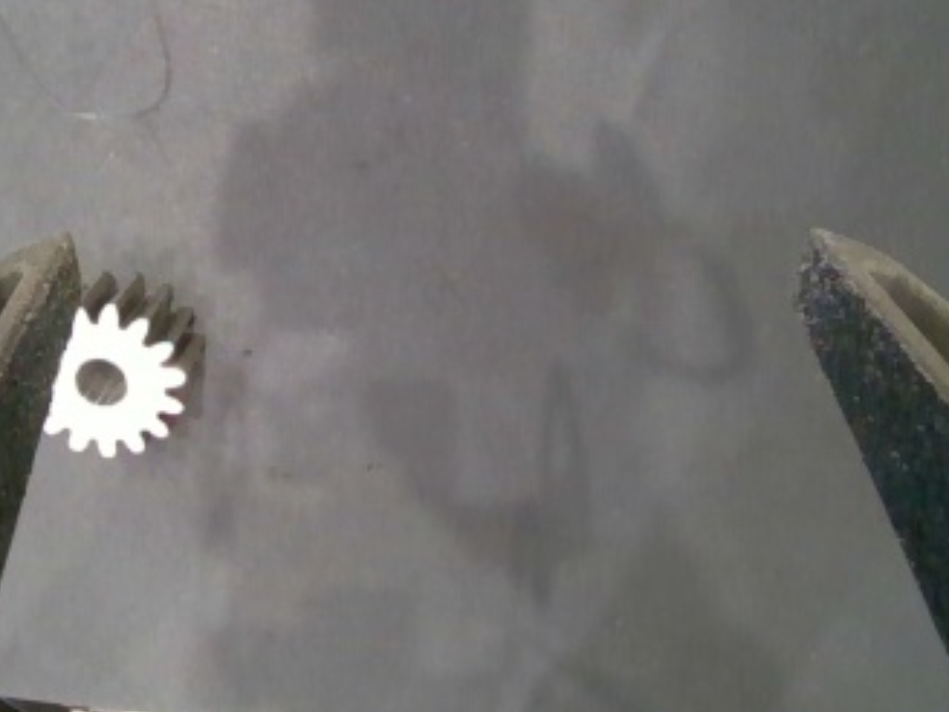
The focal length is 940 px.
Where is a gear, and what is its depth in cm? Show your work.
Location: (137, 342)
Edges: (102, 455), (153, 292)
Apparent size = sqrt((153 - 102)**2 + (455 - 292)**2) = 171 px
True size ~ 5.2 cm
Depth = focal length * true size / apparent size = 940 * 5.2 / 171 = 28.6 cm
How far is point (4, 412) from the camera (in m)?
0.100
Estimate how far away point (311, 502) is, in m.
0.324
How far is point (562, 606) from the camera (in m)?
0.333
